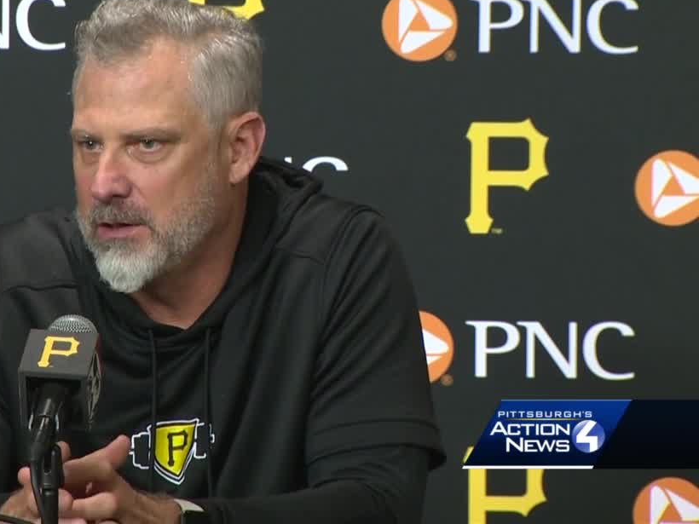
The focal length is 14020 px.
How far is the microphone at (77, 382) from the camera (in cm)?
1390.0
